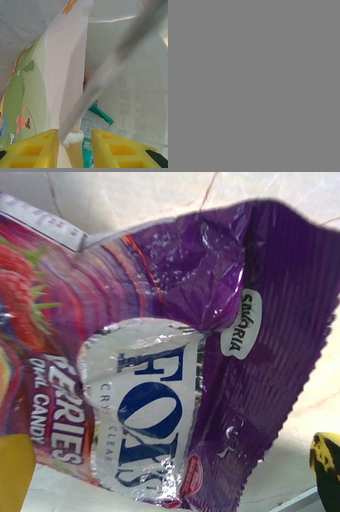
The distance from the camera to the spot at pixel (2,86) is 10.8 in.
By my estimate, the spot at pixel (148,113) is 8.3 in from the camera.
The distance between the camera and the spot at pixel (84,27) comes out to 3.3 in.
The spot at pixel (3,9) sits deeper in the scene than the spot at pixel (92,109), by 1.7 in.
